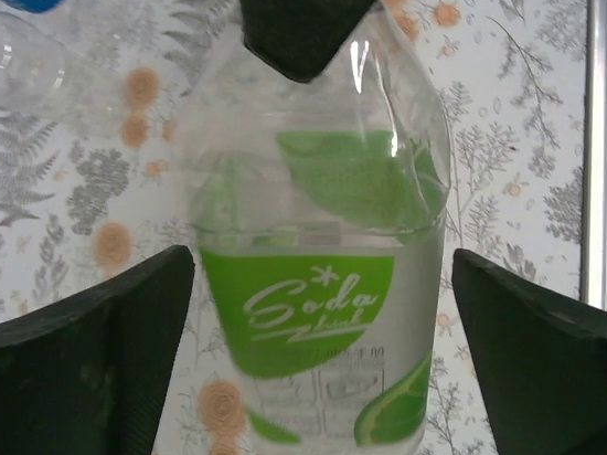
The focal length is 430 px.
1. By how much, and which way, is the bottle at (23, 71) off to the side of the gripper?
Just about 212 mm to the left.
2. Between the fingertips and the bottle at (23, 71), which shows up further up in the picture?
The bottle at (23, 71) is further up in the picture.
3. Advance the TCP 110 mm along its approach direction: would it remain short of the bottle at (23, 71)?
Yes.
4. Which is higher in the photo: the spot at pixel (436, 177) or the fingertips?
The spot at pixel (436, 177) is higher in the photo.
